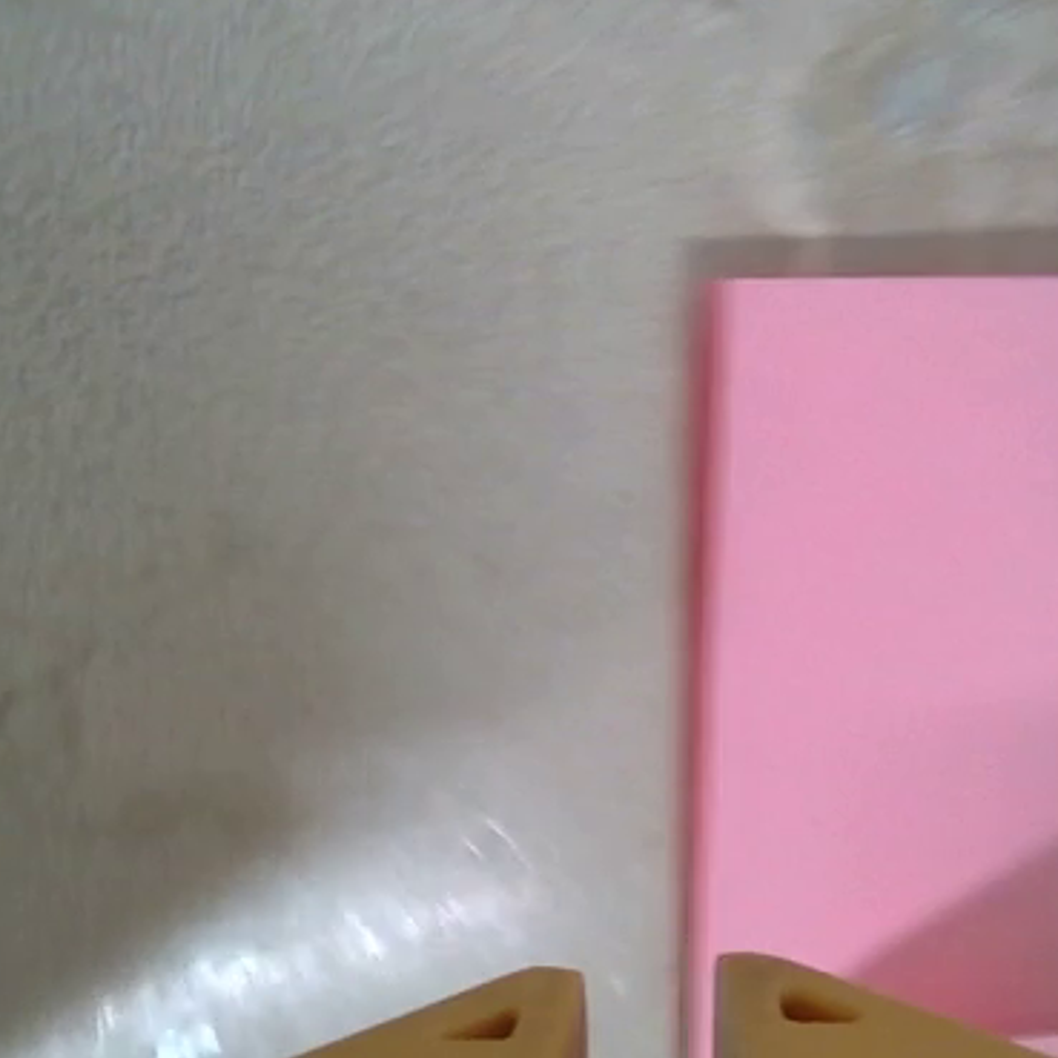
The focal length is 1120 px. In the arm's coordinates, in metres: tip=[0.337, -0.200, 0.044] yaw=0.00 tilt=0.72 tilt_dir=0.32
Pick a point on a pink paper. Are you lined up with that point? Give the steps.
Pink paper: pixel (944, 468)
Spot straight below the gripper: (458, 873)
Offset right in the picture ≈ 0.075 m
Offset up in the picture ≈ 0.036 m
Picture right, in the arm's axes = (cos(yaw), sin(yaw)) = (cos(0.00), sin(0.00)) = (1.000, 0.000)
Picture up, in the arm's axes = (-sin(yaw), cos(yaw)) = (0.000, 1.000)
Move = offset right · picture right + offset up · picture up = 0.075 · (1.000, 0.000) + 0.036 · (0.000, 1.000) = (0.075, 0.036) m
Target = tip + move = (0.337, -0.200) + (0.075, 0.036) = (0.412, -0.164) m
Distance to move = √(0.075² + 0.036²) = 0.083 m
Lined up (within 0.02 m)? 0.083 ≥ 0.02, so no
